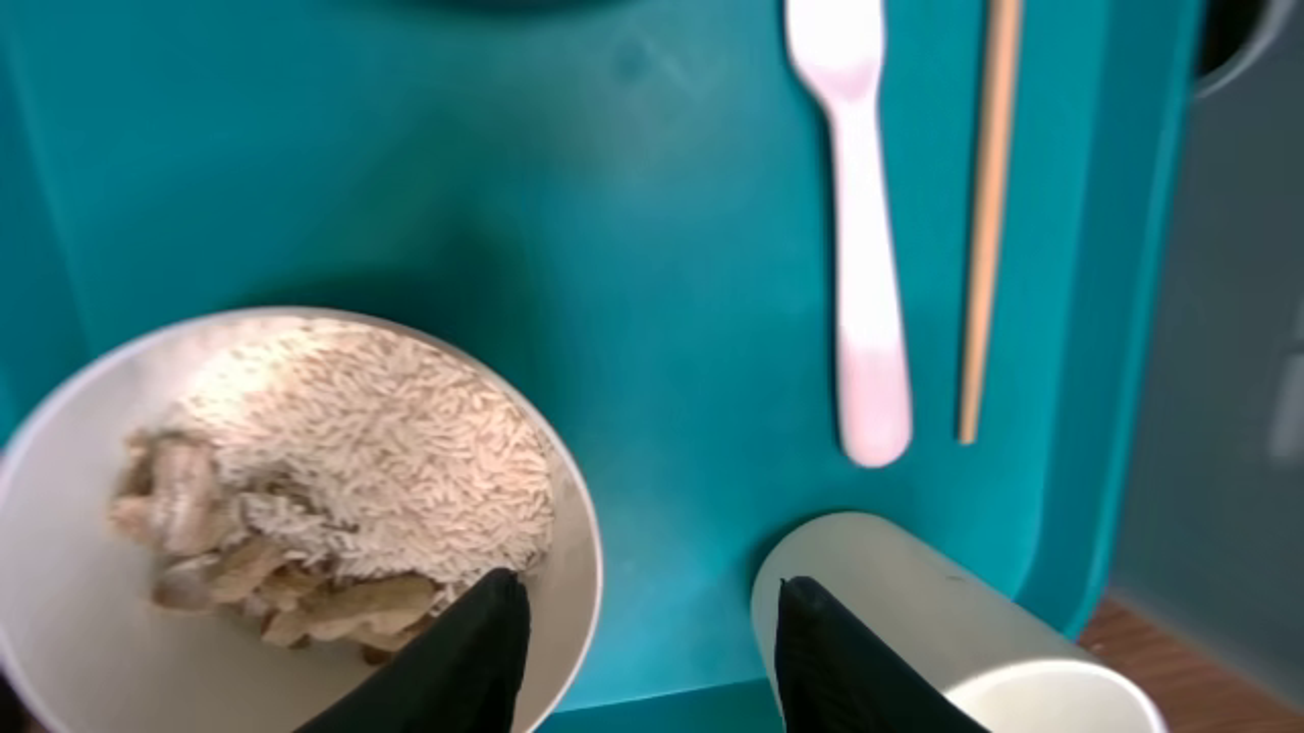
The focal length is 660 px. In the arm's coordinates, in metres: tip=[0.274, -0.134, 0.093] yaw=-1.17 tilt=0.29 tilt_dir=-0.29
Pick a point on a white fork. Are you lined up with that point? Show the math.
White fork: at (881, 375)
Going straight down, the gripper lands at: (587, 411)
Offset right in the picture: about 0.083 m
Offset up in the picture: about 0.009 m
Picture right, in the arm's axes = (cos(yaw), sin(yaw)) = (cos(-1.17), sin(-1.17)) = (0.390, -0.921)
Picture up, in the arm's axes = (-sin(yaw), cos(yaw)) = (0.921, 0.390)
Move = offset right * picture right + offset up * picture up = 0.083 * (0.390, -0.921) + 0.009 * (0.921, 0.390) = (0.041, -0.073) m
Goal = tip + move = (0.274, -0.134) + (0.041, -0.073) = (0.315, -0.207) m
Distance to move = sqrt(0.041^2 + (-0.073)^2) = 0.084 m
Lined up (within 0.02 m)? 0.084 >= 0.02, so no
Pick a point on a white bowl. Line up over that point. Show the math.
White bowl: at (119, 668)
Going straight down, the gripper lands at: (587, 411)
Offset right in the picture: about -0.113 m
Offset up in the picture: about -0.051 m
Picture right, in the arm's axes = (cos(yaw), sin(yaw)) = (cos(-1.17), sin(-1.17)) = (0.390, -0.921)
Picture up, in the arm's axes = (-sin(yaw), cos(yaw)) = (0.921, 0.390)
Move = offset right * picture right + offset up * picture up = -0.113 * (0.390, -0.921) + (-0.051) * (0.921, 0.390) = (-0.091, 0.084) m
Goal = tip + move = (0.274, -0.134) + (-0.091, 0.084) = (0.183, -0.050) m
Distance to move = sqrt((-0.091)^2 + 0.084^2) = 0.124 m
Lined up before the move (within 0.02 m)? 0.124 >= 0.02, so no
